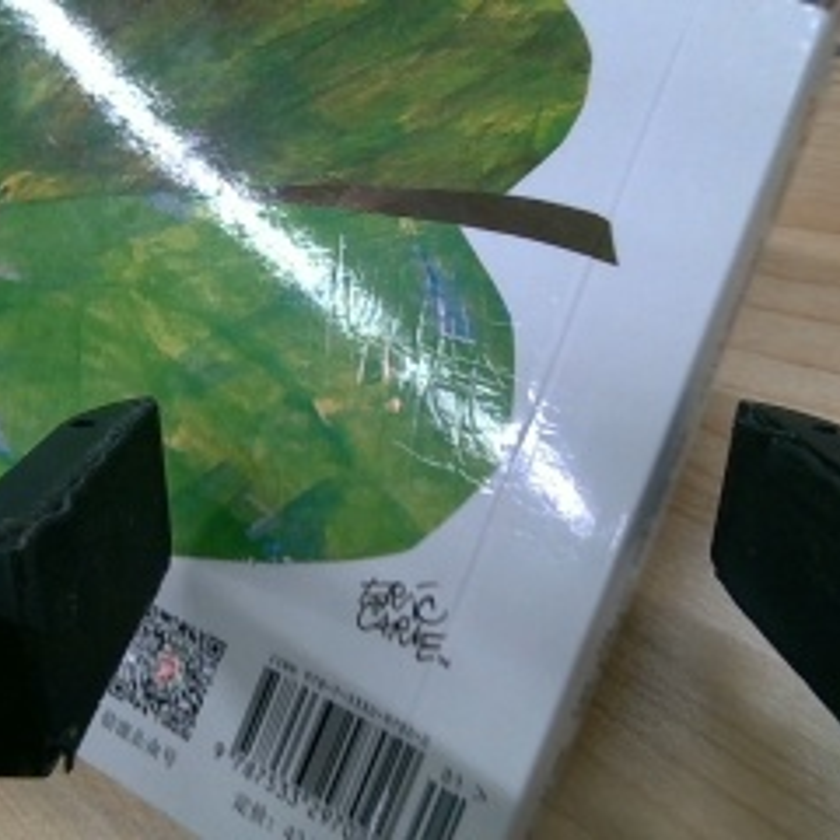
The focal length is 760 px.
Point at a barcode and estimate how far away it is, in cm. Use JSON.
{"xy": [323, 750], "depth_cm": 9.6}
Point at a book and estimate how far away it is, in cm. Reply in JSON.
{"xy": [372, 225], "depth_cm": 10.5}
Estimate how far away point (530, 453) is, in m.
0.096
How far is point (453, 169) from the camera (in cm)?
10.4
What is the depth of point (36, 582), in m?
0.060
